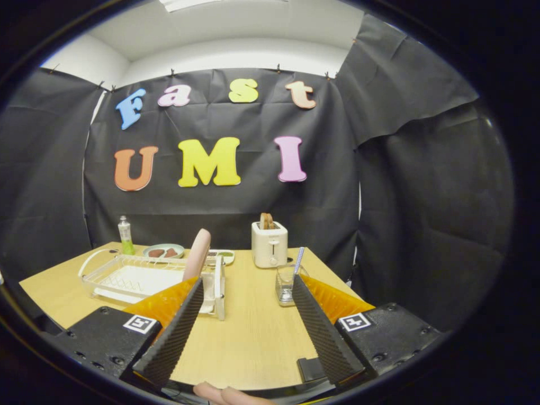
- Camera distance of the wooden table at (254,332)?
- ~11.4 in.
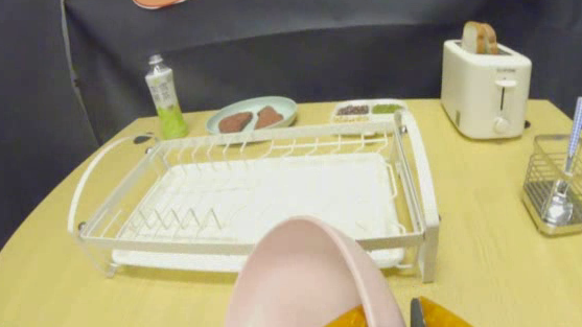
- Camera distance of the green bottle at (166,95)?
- ~27.5 in.
